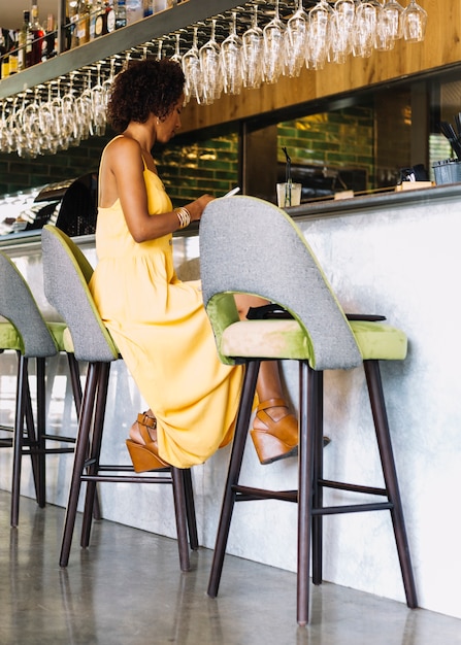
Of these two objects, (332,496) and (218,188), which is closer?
(332,496)

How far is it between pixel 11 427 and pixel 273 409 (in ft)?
5.90

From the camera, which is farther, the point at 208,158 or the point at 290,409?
the point at 208,158

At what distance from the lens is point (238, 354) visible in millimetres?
2449

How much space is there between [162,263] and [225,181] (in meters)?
4.18

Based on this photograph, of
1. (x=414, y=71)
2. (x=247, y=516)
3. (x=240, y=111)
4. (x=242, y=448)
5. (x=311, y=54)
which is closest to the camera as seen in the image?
(x=242, y=448)

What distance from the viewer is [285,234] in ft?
7.38

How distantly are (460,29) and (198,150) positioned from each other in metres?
2.64

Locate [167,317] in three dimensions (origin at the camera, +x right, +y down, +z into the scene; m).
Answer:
(-0.19, -0.01, 2.94)

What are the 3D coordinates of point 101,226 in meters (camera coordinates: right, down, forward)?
(-0.41, -0.31, 3.09)

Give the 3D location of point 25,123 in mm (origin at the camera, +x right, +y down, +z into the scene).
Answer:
(-1071, -1041, 5043)

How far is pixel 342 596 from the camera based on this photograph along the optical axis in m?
2.62

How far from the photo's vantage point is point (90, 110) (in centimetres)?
461

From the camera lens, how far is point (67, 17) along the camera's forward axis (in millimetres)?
4887

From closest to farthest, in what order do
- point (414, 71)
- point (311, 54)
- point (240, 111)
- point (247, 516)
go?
point (247, 516) < point (311, 54) < point (414, 71) < point (240, 111)

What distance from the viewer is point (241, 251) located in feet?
7.64

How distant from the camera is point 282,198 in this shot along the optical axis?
10.4 ft

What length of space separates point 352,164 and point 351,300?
4.48 meters

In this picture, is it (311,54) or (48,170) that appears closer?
(311,54)

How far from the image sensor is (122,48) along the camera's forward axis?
4230mm

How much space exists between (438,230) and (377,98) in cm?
370

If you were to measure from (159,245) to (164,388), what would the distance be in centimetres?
47

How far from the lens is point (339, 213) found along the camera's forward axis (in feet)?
9.12
